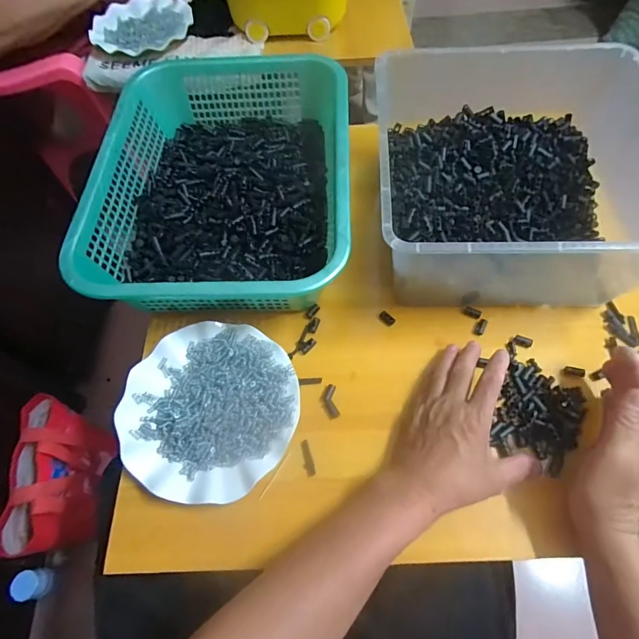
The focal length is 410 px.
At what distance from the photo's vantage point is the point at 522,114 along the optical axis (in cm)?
54.5

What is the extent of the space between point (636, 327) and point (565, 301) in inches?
3.02

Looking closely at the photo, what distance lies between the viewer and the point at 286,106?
0.622 meters

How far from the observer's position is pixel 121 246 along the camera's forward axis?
0.504 metres

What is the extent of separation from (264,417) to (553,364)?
31.4cm

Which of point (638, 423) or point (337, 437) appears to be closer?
point (638, 423)

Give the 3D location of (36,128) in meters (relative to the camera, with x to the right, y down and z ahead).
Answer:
(-0.578, -0.389, 0.842)

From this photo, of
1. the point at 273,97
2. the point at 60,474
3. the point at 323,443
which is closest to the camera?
the point at 323,443

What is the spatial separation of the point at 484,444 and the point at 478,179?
1.030ft

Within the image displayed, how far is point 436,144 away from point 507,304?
22.0cm

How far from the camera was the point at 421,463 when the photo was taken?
14.37 inches

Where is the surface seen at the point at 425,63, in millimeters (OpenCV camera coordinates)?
(131, -315, 507)

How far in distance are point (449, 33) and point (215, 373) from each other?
1.853m

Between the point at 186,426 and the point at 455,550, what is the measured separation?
0.282 metres

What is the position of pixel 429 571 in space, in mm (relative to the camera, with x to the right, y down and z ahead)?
(113, 258, 423)

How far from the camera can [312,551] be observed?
0.328m

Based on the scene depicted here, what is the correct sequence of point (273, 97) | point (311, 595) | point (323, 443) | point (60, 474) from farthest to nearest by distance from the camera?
point (60, 474) → point (273, 97) → point (323, 443) → point (311, 595)

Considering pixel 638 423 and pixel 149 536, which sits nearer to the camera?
pixel 638 423

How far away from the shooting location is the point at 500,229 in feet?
1.613

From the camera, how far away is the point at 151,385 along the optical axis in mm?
442

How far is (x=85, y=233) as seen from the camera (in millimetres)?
448

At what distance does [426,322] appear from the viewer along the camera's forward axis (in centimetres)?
48.4

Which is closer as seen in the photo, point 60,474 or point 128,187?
point 128,187
